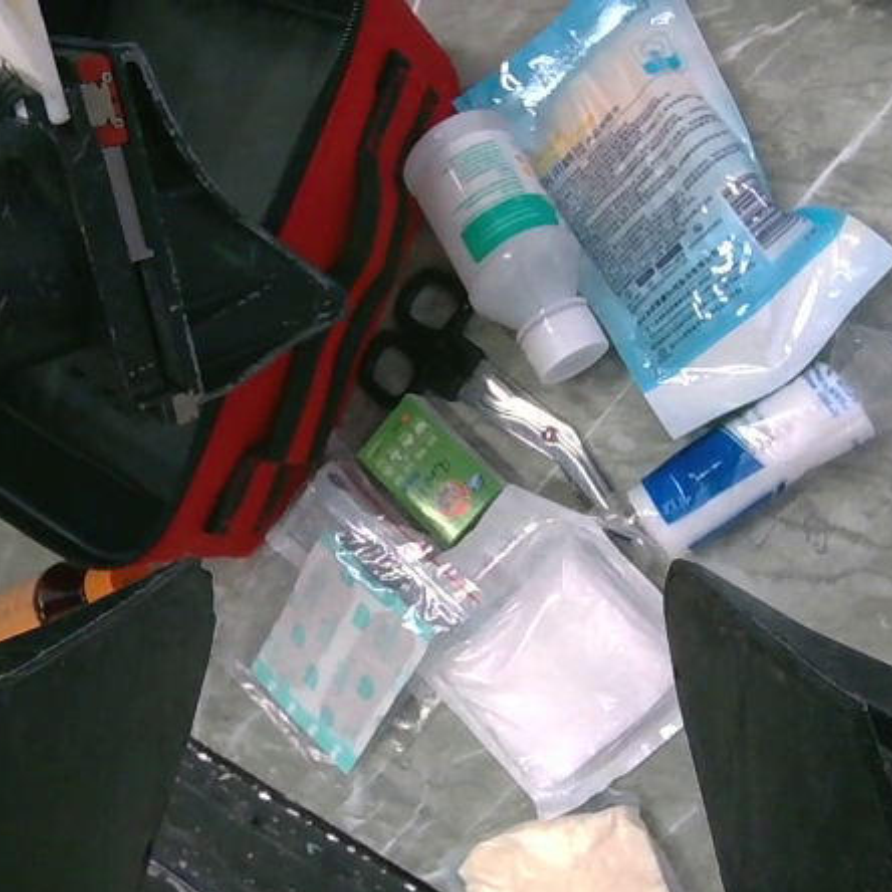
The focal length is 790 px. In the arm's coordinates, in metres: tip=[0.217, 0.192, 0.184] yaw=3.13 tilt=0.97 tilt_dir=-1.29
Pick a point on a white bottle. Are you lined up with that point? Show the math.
White bottle: pixel (511, 246)
Going straight down, the gripper lands at: (629, 539)
Gap right in the image ≈ -0.031 m
Gap up in the image ≈ 0.106 m
Image right, in the arm's axes = (cos(yaw), sin(yaw)) = (cos(3.13), sin(3.13)) = (-1.000, 0.012)
Image up, in the arm's axes = (-sin(yaw), cos(yaw)) = (-0.012, -1.000)
Move = gap right · image right + gap up · image up = -0.031 · (-1.000, 0.012) + 0.106 · (-0.012, -1.000) = (0.030, -0.106) m
New position = tip + move = (0.217, 0.192) + (0.030, -0.106) = (0.247, 0.086) m
Length of the move = √(0.030² + (-0.106)²) = 0.110 m
Lined up (within 0.02 m)? 0.110 ≥ 0.02, so no
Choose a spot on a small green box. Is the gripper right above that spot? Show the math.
Small green box: pixel (416, 457)
Going straight down, the gripper lands at: (629, 539)
Gap right in the image ≈ -0.083 m
Gap up in the image ≈ 0.033 m
Image right, in the arm's axes = (cos(yaw), sin(yaw)) = (cos(3.13), sin(3.13)) = (-1.000, 0.012)
Image up, in the arm's axes = (-sin(yaw), cos(yaw)) = (-0.012, -1.000)
Move = gap right · image right + gap up · image up = -0.083 · (-1.000, 0.012) + 0.033 · (-0.012, -1.000) = (0.083, -0.034) m
New position = tip + move = (0.217, 0.192) + (0.083, -0.034) = (0.300, 0.158) m
Length of the move = √(0.083² + (-0.034)²) = 0.090 m
Lined up (within 0.02 m)? 0.090 ≥ 0.02, so no
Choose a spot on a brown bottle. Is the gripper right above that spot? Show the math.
Brown bottle: pixel (63, 587)
Going straight down, the gripper lands at: (629, 539)
Gap right in the image ≈ -0.256 m
Gap up in the image ≈ -0.026 m
Image right, in the arm's axes = (cos(yaw), sin(yaw)) = (cos(3.13), sin(3.13)) = (-1.000, 0.012)
Image up, in the arm's axes = (-sin(yaw), cos(yaw)) = (-0.012, -1.000)
Move = gap right · image right + gap up · image up = -0.256 · (-1.000, 0.012) + (-0.026) · (-0.012, -1.000) = (0.256, 0.023) m
New position = tip + move = (0.217, 0.192) + (0.256, 0.023) = (0.473, 0.215) m
Length of the move = √(0.256² + 0.023²) = 0.257 m
Lined up (within 0.02 m)? 0.257 ≥ 0.02, so no
